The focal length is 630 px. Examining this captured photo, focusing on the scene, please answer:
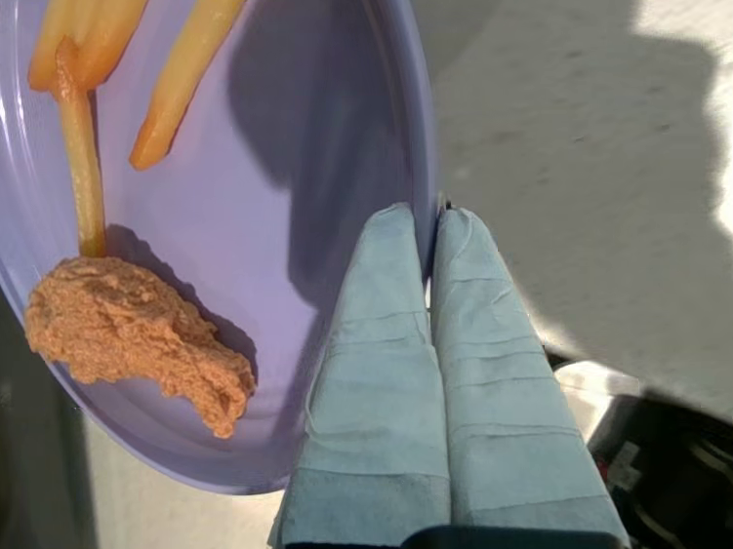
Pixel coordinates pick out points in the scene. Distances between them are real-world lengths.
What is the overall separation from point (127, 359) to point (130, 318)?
0.038ft

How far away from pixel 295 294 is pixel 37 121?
0.11 m

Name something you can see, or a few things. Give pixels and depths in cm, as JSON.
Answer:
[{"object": "plate", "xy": [319, 152], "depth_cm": 15.8}]

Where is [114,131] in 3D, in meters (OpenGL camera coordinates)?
(-0.079, 0.045, -0.195)

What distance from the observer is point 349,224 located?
0.16 metres

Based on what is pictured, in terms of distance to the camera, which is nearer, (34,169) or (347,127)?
(347,127)

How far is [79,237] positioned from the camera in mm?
199

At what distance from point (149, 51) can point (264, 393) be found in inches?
4.15

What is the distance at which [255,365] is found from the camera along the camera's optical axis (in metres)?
0.19

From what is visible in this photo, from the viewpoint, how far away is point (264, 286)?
0.596 feet

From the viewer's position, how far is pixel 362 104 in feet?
0.47

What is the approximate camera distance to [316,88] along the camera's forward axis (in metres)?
0.15

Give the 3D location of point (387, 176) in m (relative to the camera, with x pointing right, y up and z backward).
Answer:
(0.005, 0.023, -0.145)

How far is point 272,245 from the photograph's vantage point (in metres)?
0.18

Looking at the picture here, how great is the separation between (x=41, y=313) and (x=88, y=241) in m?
0.03

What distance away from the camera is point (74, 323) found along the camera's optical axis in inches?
6.80
